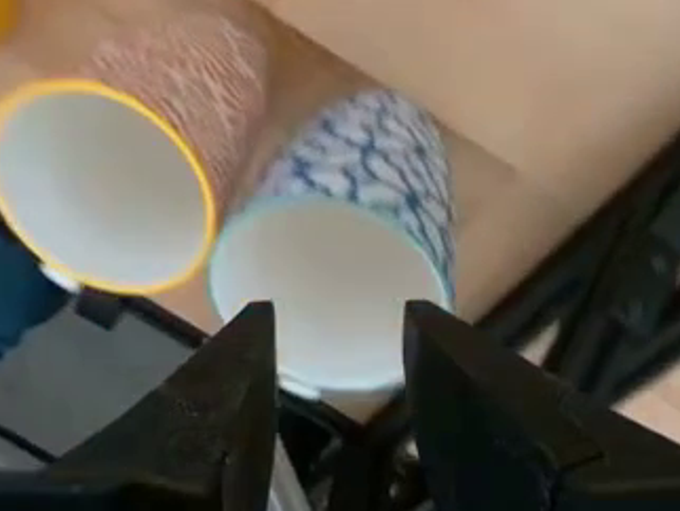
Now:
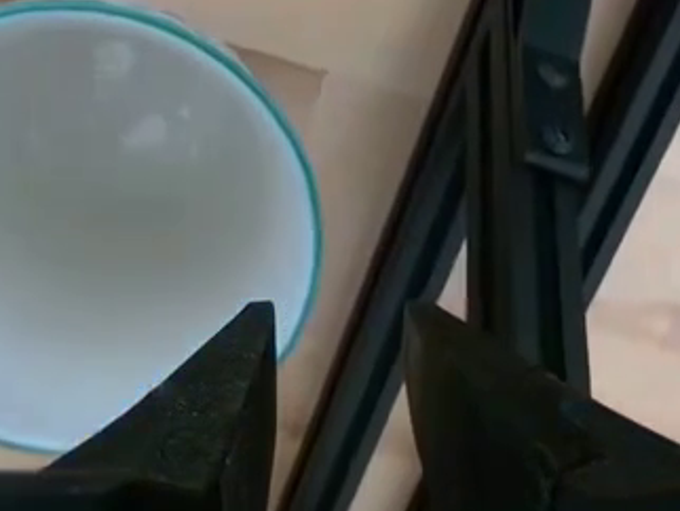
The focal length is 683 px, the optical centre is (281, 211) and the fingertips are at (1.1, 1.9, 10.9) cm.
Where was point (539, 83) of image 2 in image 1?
[646, 263]
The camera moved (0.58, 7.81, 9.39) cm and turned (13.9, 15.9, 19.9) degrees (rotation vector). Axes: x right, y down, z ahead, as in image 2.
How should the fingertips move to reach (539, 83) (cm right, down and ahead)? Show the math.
Same point in image 1: (646, 263)
Lens distortion: small
Without the rotation = (646, 263) rotated by (-13.9, -15.9, -19.9) degrees = (461, 330)
Parallax in y = 330 - 83 = 247 px
Pixels from centre = 330 - 211 = 119 px
Depth = (focal length * move down - pixels from centre * move ahead) / parallax = (683 * 7.81 - 119 * 9.39) / 247 = (5334.23 - 1117.41) / 247 = 4216.82 / 247 = 17.1 cm
Right of the camera = (x - centre x) * depth / focal length = (539 - 281) * 17.1 / 683 = 6.5 cm
Down from the camera = (y - centre y) * depth / focal length = (83 - 211) * 17.1 / 683 = -3.2 cm
Offset = (right, down, depth) - fingertips = (6.5, -3.2, 17.1) - (1.1, 1.9, 10.9) = (5.4, -5.1, 6.2) cm
Between the fingers? no
